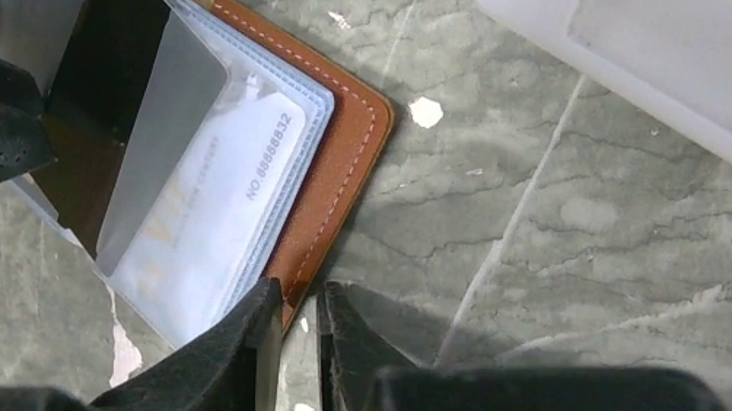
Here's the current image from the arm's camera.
> Lateral offset, tool tip to the white tray at (630,9), in millimeters? Format: JSON Positive means left.
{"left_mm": -40}
> Lateral offset, tool tip to the pale numbered card at (267,155), in millimeters? Format: JSON Use signs: + is left.
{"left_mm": 10}
> How much more must the gripper move forward for its fingers to be level with the pale numbered card at (267,155), in millimeters? Format: JSON
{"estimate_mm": 21}
